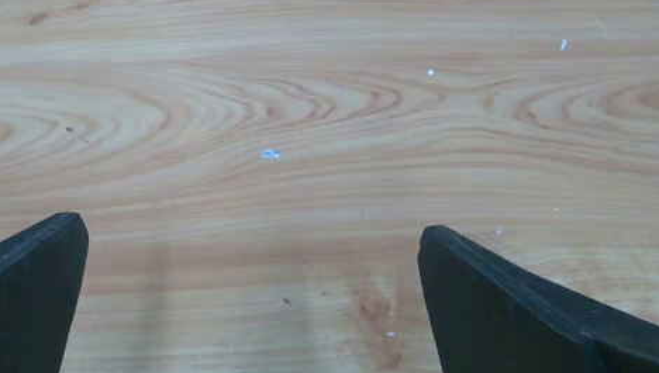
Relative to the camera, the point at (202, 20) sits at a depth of 280 millimetres.
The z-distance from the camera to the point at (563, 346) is 90 millimetres.
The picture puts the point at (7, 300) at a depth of 110 millimetres.
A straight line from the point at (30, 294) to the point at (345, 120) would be 163 millimetres long.
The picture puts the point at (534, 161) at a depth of 258 millimetres.
